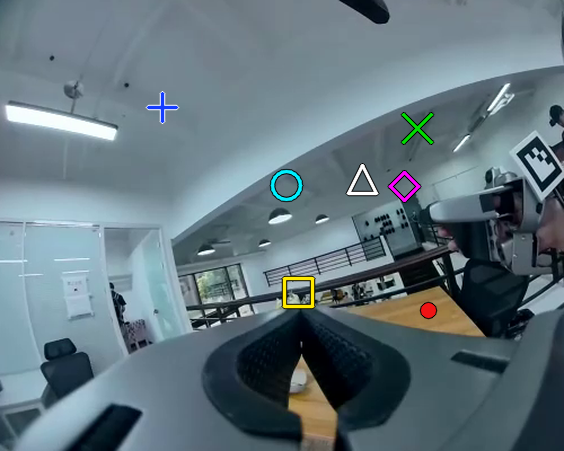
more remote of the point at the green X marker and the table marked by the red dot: the point at the green X marker
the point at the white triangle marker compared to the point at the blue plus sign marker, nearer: the point at the blue plus sign marker
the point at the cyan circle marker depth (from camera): 5.39 meters
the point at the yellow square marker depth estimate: 1.60 meters
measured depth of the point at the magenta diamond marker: 5.88 meters
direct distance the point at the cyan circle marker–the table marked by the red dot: 5.06 meters
